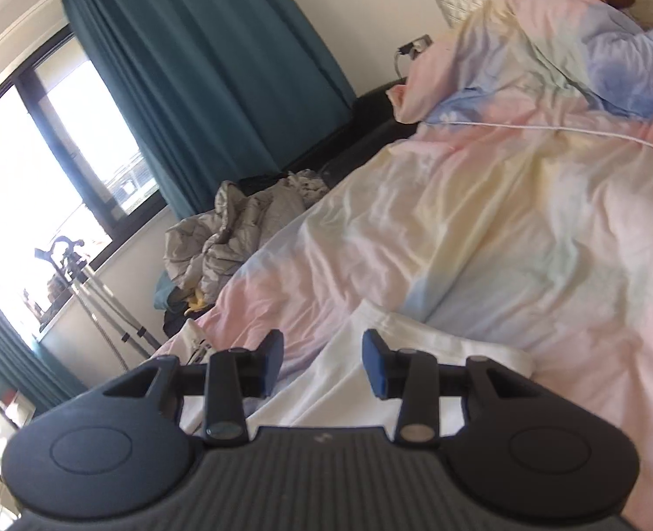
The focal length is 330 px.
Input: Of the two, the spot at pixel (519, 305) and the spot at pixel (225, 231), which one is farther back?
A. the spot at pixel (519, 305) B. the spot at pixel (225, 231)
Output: B
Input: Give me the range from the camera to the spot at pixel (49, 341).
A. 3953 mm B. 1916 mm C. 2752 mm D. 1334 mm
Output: D
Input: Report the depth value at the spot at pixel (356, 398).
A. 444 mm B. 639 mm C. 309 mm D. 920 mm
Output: C
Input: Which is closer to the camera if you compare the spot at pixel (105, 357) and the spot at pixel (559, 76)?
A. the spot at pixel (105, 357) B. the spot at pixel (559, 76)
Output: B
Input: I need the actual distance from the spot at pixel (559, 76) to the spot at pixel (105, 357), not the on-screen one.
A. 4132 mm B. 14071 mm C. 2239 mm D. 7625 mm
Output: C
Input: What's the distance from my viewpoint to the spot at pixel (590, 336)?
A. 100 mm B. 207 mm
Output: B
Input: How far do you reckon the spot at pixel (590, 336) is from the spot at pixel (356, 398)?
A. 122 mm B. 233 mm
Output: B
